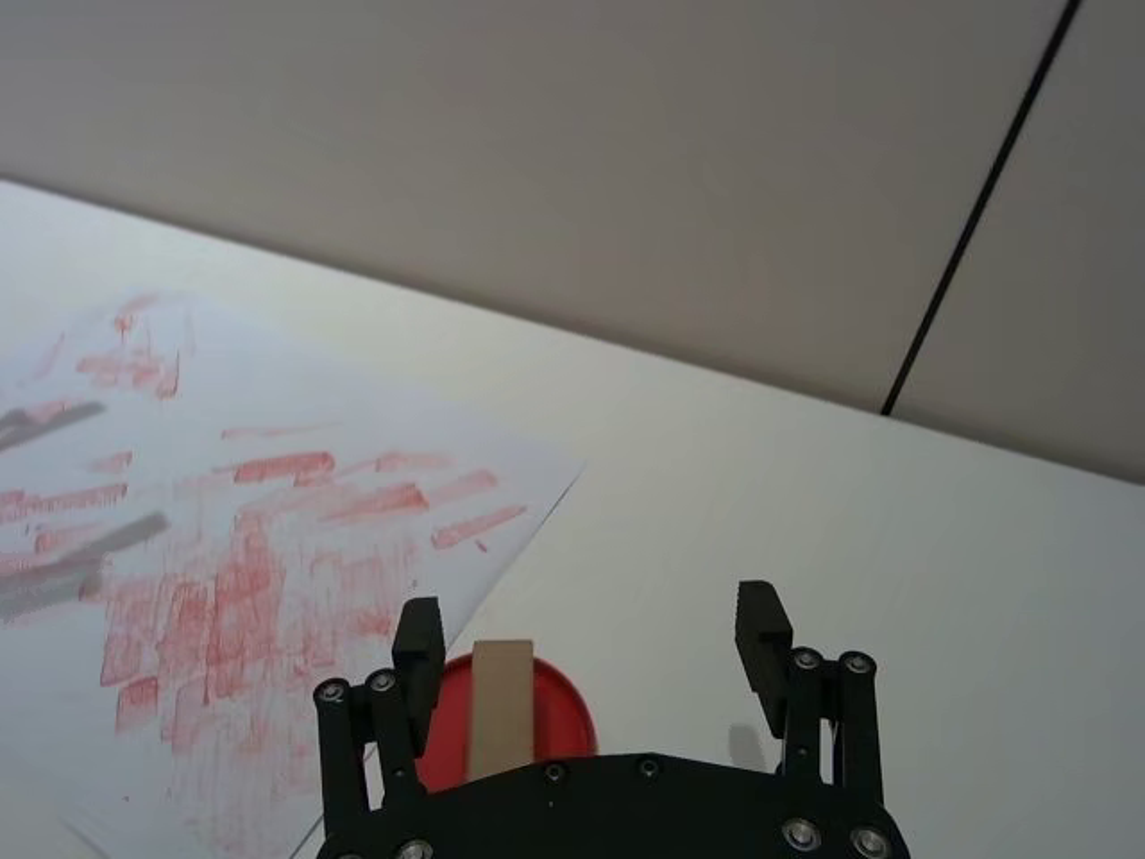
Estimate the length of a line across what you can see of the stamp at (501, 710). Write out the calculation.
True size ≈ 1.9 cm
Opposite edges: (471, 710), (532, 710)
Size in pixels = 532 - 471 = 61 px
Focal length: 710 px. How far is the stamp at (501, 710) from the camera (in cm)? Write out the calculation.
Distance from the camera = focal length × true size / size in pixels = 710 × 1.9 / 61 = 22.1 cm
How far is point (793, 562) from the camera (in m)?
0.29
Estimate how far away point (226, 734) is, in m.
0.24
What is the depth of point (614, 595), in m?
0.28
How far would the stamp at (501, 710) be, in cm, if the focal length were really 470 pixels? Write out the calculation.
Distance from the camera = focal length × true size / size in pixels = 470 × 1.9 / 61 = 14.6 cm
